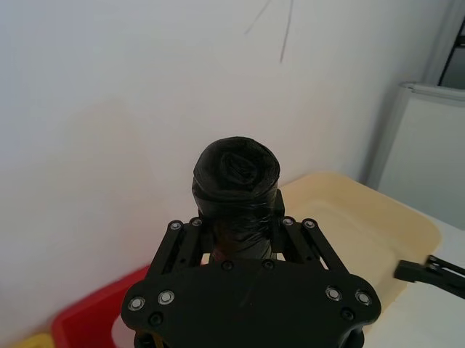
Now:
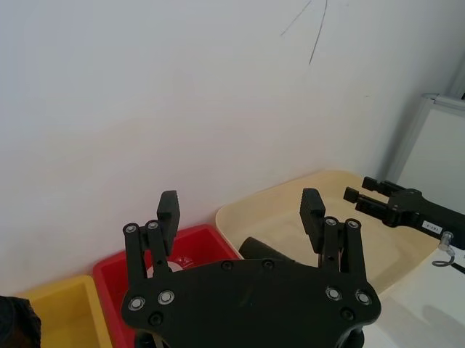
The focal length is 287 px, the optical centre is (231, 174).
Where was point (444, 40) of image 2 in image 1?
[416, 28]
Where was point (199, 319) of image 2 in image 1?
on the gripper
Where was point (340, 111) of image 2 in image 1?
[318, 110]
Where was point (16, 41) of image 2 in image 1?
out of view
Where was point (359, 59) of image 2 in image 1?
[333, 53]
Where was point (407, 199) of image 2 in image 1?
moved
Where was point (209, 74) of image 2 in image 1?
[166, 84]
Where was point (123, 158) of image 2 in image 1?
[72, 192]
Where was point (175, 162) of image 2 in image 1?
[138, 188]
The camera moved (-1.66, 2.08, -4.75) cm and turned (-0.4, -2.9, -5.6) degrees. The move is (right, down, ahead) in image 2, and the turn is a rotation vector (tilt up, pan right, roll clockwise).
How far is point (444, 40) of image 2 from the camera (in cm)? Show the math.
In image 1: (416, 28)
Lens distortion: small
With the camera's turn undone = (416, 28) rotated by (0.4, 2.9, 5.6) degrees = (452, 40)
Shift in x = 452 - 444 = 8 px, too small to triangulate
Estimated depth ~ 67.8 cm
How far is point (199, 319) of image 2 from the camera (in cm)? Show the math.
In image 1: it moves with the camera, so can't triangulate
Estimated depth ~ 9.4 cm
